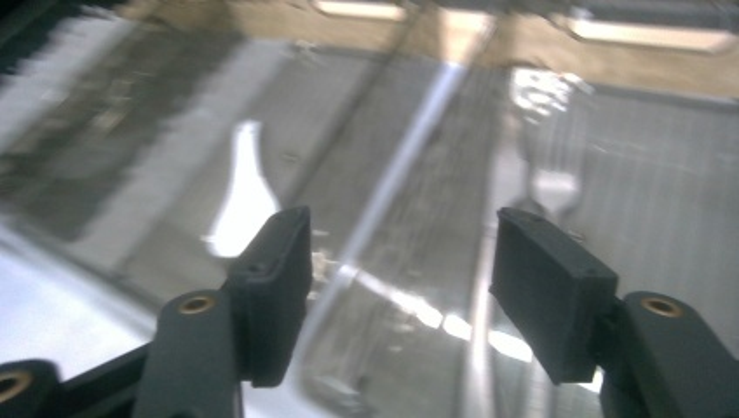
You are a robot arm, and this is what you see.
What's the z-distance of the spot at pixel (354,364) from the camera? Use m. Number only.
0.186

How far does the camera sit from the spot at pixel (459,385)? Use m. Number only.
0.183

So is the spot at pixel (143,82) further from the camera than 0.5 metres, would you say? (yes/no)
No.

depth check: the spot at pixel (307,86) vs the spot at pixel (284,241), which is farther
spot at pixel (307,86)

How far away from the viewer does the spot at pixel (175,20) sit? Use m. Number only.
0.421

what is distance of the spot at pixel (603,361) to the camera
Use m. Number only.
0.068

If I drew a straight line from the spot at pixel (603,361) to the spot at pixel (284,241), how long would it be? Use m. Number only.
0.065

